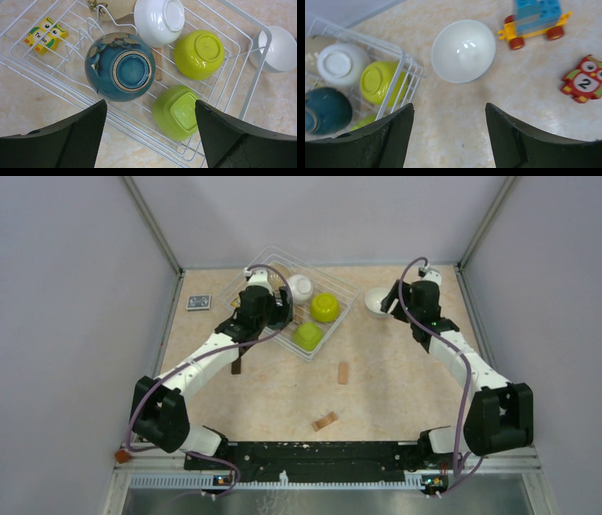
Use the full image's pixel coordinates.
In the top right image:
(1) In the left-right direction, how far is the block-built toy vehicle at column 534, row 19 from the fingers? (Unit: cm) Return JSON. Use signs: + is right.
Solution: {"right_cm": 12.5}
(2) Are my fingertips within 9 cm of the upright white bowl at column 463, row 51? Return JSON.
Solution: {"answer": false}
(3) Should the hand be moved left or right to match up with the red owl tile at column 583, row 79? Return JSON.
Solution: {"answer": "right"}
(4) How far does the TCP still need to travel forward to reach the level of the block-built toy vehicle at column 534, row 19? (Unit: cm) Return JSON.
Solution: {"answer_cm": 13.9}
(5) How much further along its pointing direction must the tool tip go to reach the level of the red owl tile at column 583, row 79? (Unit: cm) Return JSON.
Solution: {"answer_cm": 8.0}
